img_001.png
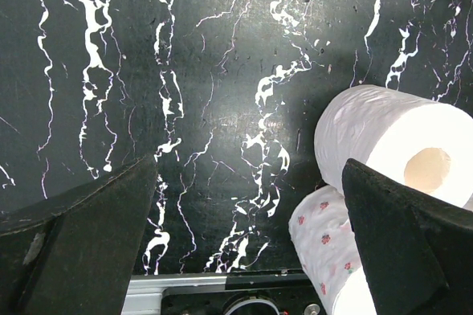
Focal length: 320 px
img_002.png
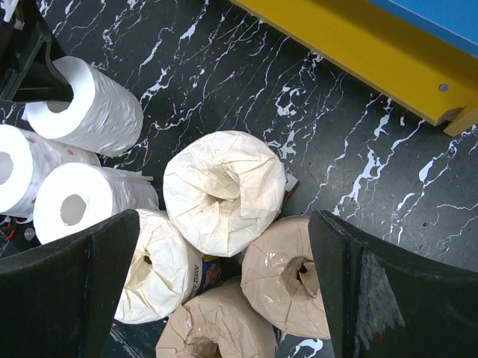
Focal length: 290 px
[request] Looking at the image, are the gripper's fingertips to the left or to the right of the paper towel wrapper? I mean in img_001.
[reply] left
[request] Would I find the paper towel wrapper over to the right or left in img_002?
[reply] left
